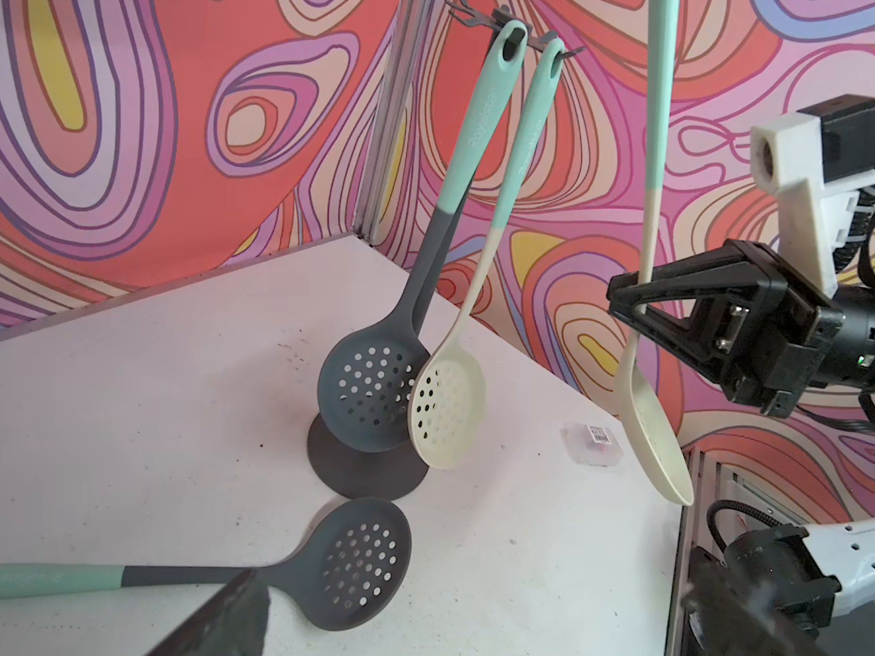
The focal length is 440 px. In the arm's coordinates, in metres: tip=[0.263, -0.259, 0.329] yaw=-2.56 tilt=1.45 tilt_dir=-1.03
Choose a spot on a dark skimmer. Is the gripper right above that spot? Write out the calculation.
Dark skimmer: at (367, 388)
Where the gripper would land: below the picture
Error right in the picture: about -0.039 m
Error up in the picture: about 0.260 m
Picture right, in the arm's axes = (cos(yaw), sin(yaw)) = (cos(-2.56), sin(-2.56)) = (-0.836, -0.549)
Picture up, in the arm's axes = (-sin(yaw), cos(yaw)) = (0.549, -0.836)
Move = error right * picture right + error up * picture up = -0.039 * (-0.836, -0.549) + 0.260 * (0.549, -0.836) = (0.175, -0.196) m
Target = tip + move = (0.263, -0.259) + (0.175, -0.196) = (0.438, -0.455) m
Distance to move = sqrt(0.175^2 + (-0.196)^2) = 0.263 m
Lined up (within 0.02 m)? 0.263 >= 0.02, so no
